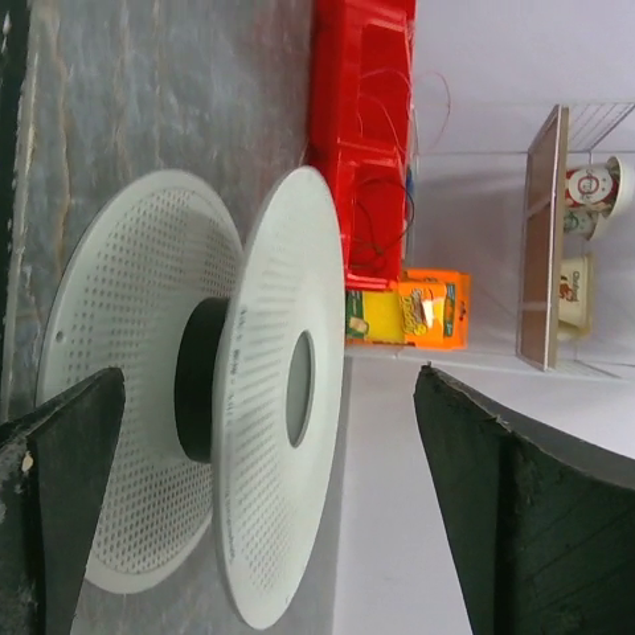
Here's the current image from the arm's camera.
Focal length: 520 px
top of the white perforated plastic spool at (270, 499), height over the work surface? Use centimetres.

6.7

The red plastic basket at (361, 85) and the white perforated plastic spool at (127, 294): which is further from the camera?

red plastic basket

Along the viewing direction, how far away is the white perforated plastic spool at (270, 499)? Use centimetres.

19.8

